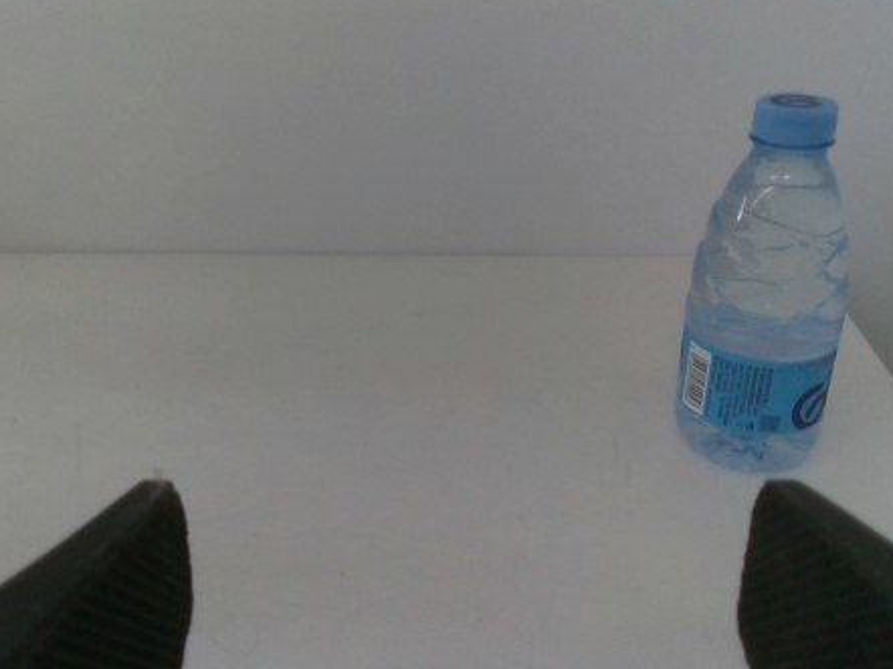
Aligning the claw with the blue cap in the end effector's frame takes 5.4 inches right and 0.5 inches up.
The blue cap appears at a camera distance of 13.9 inches.
